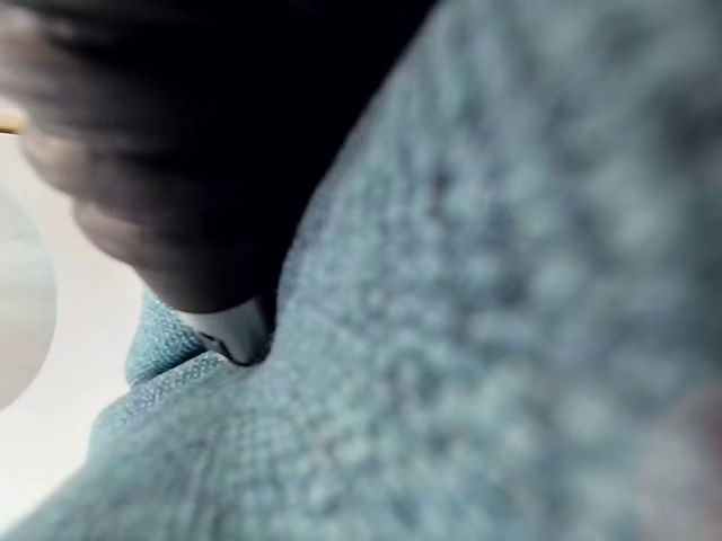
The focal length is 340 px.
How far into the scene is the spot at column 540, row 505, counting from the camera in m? Maybe 0.039 metres.
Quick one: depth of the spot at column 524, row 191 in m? The depth is 0.042 metres.
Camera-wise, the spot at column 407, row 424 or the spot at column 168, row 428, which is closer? Pretty sure it's the spot at column 407, row 424.
